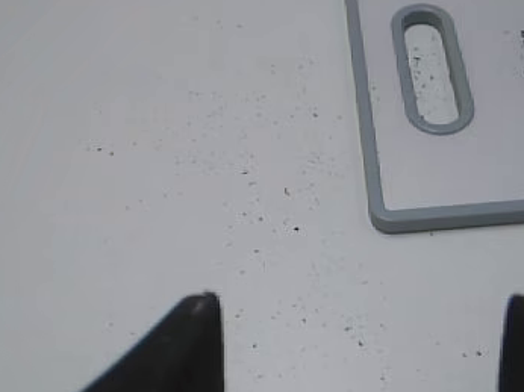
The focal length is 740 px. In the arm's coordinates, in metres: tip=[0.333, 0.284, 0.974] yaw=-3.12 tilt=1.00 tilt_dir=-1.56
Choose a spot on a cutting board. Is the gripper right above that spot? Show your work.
Cutting board: pixel (495, 177)
Going straight down, the gripper lands: below the picture
Offset right in the picture: about 0.080 m
Offset up in the picture: about 0.185 m
Picture right, in the arm's axes = (cos(yaw), sin(yaw)) = (cos(-3.12), sin(-3.12)) = (-1.000, -0.022)
Picture up, in the arm's axes = (-sin(yaw), cos(yaw)) = (0.022, -1.000)
Move = offset right * picture right + offset up * picture up = 0.080 * (-1.000, -0.022) + 0.185 * (0.022, -1.000) = (-0.076, -0.187) m
Goal = tip + move = (0.333, 0.284) + (-0.076, -0.187) = (0.257, 0.097) m
Distance to move = sqrt((-0.076)^2 + (-0.187)^2) = 0.202 m
Lined up (within 0.02 m)? 0.202 >= 0.02, so no
